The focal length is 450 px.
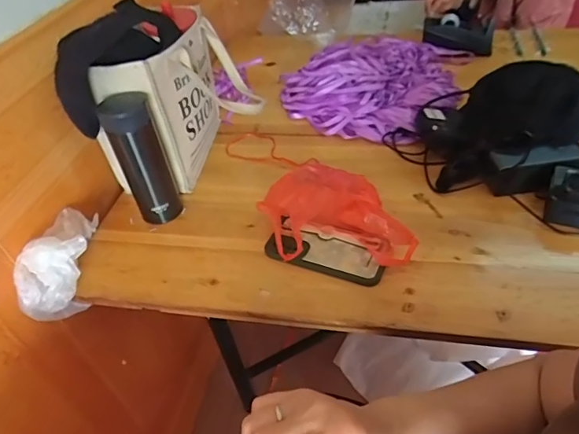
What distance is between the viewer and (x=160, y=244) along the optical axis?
2.204 ft

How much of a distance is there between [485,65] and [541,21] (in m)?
0.603

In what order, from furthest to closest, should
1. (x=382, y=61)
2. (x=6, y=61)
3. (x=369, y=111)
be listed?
(x=382, y=61), (x=369, y=111), (x=6, y=61)

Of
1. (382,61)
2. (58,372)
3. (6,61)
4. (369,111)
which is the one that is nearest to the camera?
(6,61)

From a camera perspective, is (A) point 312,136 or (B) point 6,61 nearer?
(B) point 6,61

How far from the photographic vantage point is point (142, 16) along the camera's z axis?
67.1 centimetres

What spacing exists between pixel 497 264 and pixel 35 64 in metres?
0.675

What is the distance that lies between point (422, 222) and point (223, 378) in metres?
0.874

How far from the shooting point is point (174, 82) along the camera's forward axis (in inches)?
26.58

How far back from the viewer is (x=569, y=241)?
59.0 cm

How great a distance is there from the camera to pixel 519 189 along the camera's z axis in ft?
2.140

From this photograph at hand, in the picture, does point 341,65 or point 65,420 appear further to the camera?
point 341,65

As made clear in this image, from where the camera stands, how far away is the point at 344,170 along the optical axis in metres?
0.737

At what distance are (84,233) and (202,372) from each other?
0.700 metres

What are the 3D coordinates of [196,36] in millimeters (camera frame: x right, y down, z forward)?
(-145, -281, 707)

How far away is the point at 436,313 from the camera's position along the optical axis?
0.531m

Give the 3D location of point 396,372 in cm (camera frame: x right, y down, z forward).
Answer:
(29.3, 42.3, 122.0)

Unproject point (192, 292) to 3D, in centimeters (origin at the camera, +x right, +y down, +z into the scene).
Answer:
(-12.8, 10.0, 59.9)

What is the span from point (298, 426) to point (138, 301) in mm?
370

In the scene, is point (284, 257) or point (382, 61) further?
point (382, 61)

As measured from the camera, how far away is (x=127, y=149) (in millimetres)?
621

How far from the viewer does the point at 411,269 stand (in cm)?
58.1

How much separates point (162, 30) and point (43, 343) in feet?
1.617
